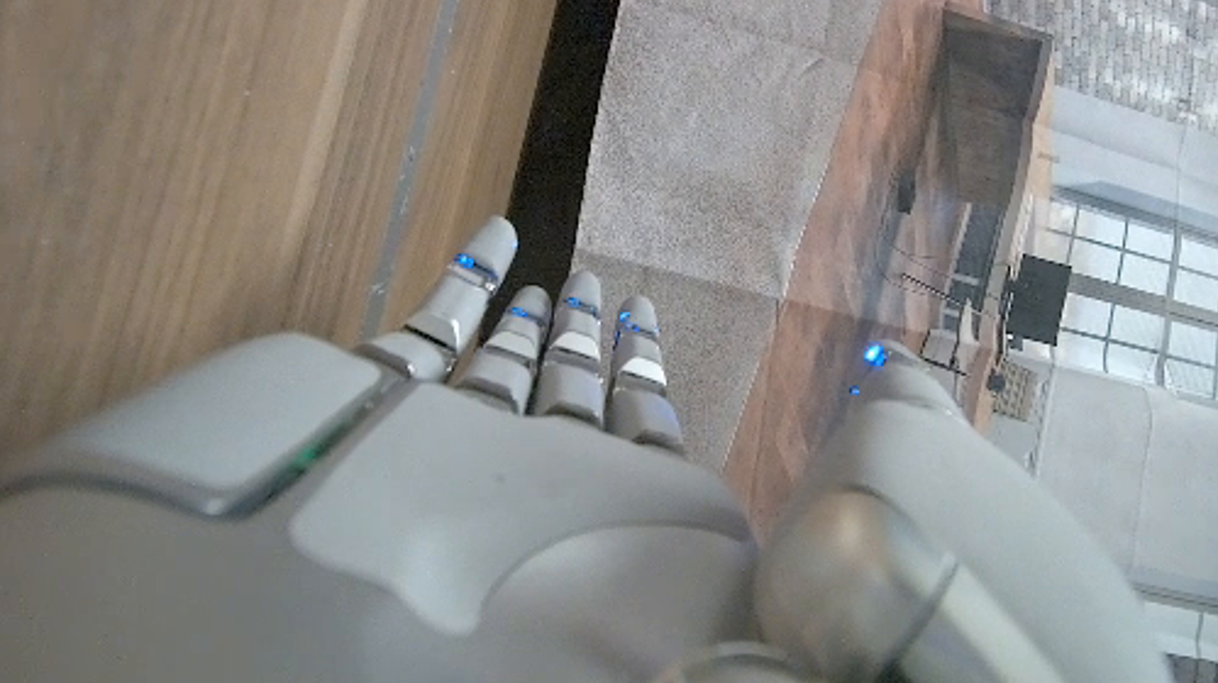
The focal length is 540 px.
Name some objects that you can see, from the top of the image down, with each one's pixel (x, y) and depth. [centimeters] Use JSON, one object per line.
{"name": "wooden desk", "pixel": [994, 93], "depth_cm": 54.4}
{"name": "black monitor", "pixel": [1038, 293], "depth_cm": 54.1}

